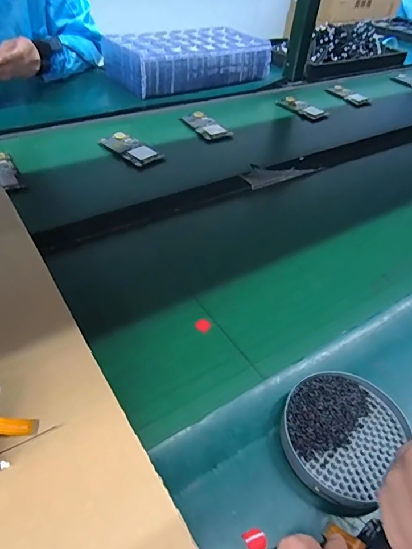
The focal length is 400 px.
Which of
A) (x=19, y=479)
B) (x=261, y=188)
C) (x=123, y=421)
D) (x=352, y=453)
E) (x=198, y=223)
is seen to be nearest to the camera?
(x=19, y=479)

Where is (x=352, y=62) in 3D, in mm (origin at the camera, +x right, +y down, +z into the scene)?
(425, -615, 1164)

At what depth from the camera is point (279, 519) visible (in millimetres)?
317

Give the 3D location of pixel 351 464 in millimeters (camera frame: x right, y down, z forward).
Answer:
(124, 162, 342)

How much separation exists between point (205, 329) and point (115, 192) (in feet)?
1.059

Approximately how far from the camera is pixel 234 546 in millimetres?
302

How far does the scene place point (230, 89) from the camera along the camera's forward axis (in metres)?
1.024

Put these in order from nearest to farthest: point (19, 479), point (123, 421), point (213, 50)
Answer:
point (19, 479) < point (123, 421) < point (213, 50)

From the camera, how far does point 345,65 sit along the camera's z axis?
1.154m

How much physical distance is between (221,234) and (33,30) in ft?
2.469

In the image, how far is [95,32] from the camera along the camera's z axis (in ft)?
3.254

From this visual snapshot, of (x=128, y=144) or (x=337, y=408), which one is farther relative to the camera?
(x=128, y=144)

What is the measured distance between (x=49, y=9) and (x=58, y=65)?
0.148 metres

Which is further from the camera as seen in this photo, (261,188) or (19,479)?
(261,188)

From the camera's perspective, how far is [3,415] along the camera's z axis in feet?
0.988

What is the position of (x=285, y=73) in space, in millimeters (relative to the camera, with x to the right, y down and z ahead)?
(211, -534, 1062)

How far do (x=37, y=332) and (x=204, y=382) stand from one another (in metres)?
0.168

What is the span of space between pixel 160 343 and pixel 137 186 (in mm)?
336

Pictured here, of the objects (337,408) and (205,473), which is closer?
(205,473)

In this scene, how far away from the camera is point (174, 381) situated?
1.337 ft

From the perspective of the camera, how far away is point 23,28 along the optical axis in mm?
929

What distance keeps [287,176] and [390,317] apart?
1.079ft

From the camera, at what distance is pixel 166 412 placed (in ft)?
1.251
